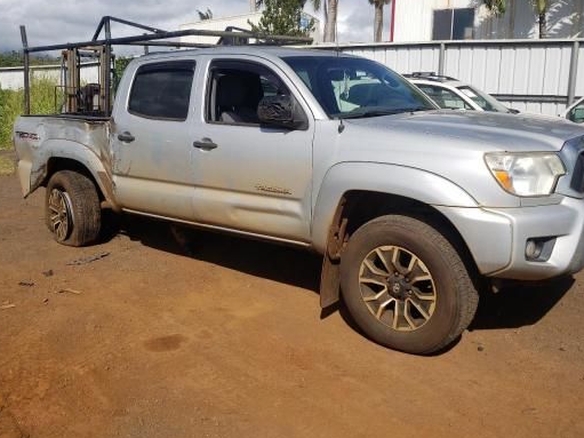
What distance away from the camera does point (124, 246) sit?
245 inches

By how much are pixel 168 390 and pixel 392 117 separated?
2.24m

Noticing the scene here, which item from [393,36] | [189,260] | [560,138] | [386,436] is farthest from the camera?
[393,36]

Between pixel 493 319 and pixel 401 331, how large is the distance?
0.89 m

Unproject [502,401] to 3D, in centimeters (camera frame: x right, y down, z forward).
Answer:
(110, 95, 316)

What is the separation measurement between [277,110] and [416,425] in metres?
2.12

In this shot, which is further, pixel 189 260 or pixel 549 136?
pixel 189 260

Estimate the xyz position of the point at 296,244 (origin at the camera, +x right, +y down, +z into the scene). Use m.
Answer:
(0.03, 0.17, 4.26)

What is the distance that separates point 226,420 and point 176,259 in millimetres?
2849

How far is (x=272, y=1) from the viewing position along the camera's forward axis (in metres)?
27.7

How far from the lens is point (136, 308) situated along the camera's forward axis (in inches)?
180

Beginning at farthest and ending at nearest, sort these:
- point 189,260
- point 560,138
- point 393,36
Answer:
point 393,36 > point 189,260 > point 560,138

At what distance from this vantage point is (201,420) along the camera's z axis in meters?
3.08

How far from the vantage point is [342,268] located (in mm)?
3909

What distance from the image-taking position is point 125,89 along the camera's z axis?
17.6ft

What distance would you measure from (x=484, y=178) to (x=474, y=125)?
62 centimetres

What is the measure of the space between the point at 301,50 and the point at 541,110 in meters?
10.0

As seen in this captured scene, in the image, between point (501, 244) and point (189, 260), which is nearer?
point (501, 244)

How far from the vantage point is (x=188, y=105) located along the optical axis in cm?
479

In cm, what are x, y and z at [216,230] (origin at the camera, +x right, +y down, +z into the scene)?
(-59, 9, 478)

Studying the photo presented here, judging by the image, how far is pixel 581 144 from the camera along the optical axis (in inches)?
142

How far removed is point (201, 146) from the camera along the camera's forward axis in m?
4.59

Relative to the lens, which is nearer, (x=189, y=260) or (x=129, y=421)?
(x=129, y=421)
